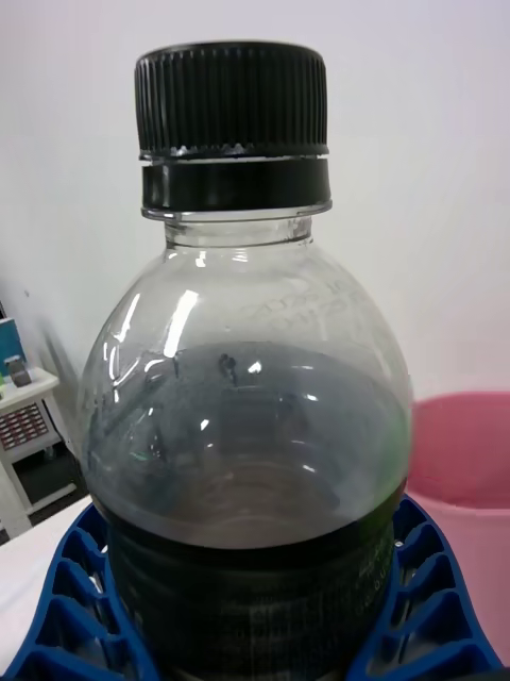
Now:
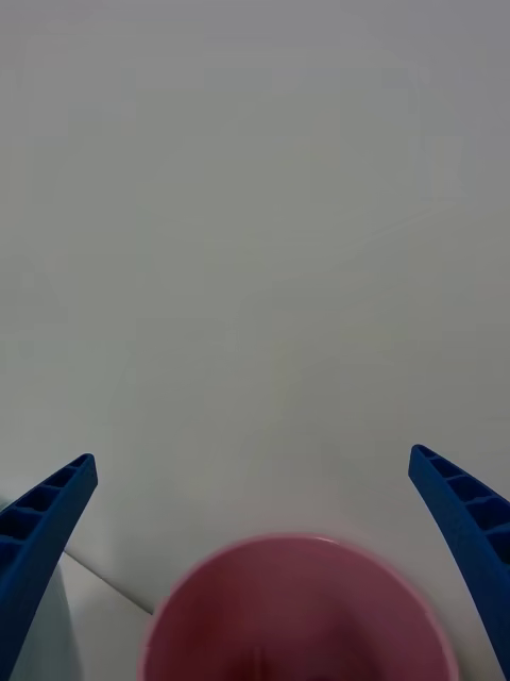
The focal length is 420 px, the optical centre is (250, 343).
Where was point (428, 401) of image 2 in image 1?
out of view
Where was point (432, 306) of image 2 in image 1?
out of view
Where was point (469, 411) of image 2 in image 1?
out of view
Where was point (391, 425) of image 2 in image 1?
out of view
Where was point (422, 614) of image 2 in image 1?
out of view
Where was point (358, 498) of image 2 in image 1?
out of view
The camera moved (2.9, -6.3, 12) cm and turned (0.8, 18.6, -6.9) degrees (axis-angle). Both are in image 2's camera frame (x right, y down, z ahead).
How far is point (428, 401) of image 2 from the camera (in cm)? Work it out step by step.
Match in image 1: out of view, so can't triangulate
Estimated depth ≈ 23.7 cm
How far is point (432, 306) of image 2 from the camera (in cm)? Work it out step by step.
Match in image 1: out of view, so can't triangulate
Estimated depth ≈ 22.2 cm
